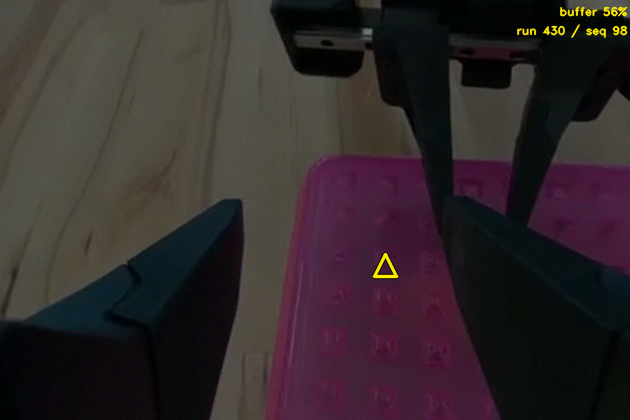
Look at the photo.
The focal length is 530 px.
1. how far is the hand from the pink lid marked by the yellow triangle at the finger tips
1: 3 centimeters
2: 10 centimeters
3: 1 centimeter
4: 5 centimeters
2: 10 centimeters
